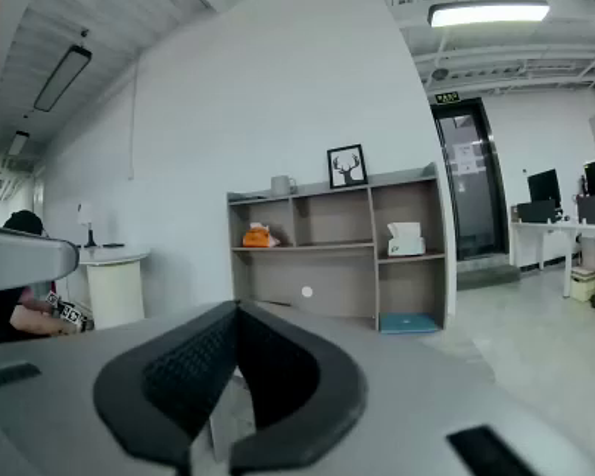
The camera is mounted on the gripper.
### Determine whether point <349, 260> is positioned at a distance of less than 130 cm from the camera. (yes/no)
Yes.

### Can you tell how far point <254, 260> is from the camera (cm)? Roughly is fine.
About 113 cm.

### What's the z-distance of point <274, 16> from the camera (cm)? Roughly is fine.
Approximately 96 cm.

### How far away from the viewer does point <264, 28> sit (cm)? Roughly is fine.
It's about 98 cm away.

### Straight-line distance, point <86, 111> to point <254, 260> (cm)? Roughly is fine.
Straight line: 292 cm.

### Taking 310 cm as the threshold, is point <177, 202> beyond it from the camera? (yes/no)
No.

